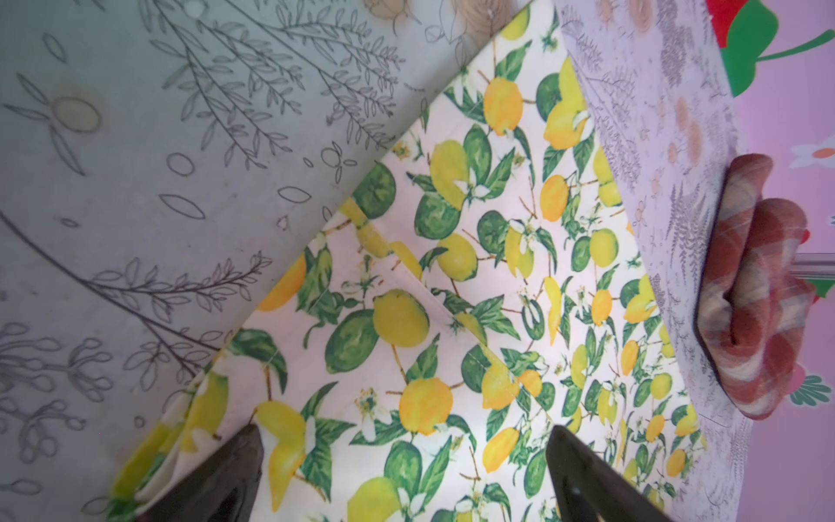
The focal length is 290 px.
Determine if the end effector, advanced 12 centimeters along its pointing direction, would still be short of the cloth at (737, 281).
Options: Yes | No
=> Yes
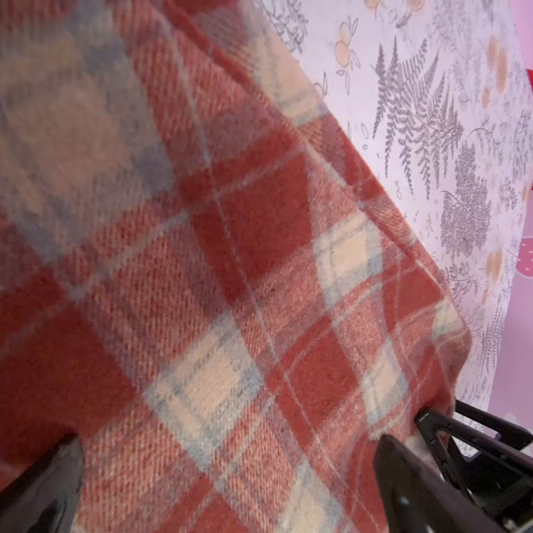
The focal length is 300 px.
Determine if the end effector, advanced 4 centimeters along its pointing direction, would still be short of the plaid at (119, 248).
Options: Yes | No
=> No
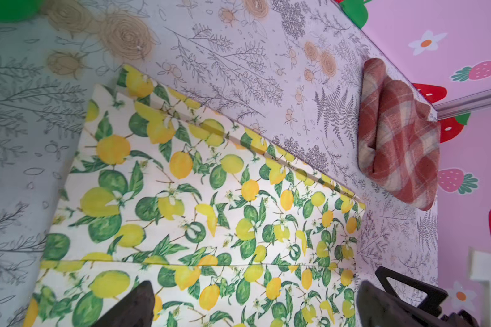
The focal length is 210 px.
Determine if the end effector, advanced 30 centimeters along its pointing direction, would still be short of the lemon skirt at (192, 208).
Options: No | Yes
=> No
